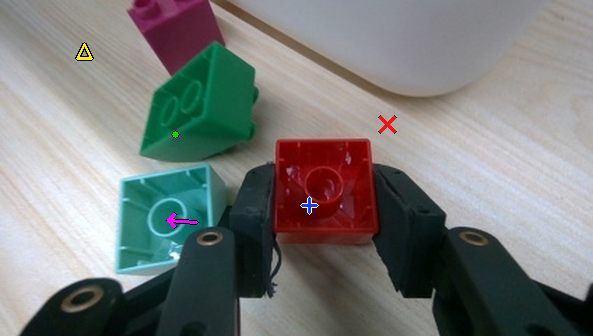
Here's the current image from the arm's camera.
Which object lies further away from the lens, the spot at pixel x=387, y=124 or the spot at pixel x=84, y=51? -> The spot at pixel x=84, y=51
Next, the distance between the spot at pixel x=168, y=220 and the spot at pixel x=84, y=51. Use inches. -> 4.7 in
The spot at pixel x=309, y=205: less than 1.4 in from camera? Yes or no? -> No
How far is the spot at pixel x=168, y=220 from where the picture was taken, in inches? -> 4.1 in
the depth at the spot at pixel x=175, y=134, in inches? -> 4.2 in
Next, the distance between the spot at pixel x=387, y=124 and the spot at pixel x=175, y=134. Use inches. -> 3.4 in
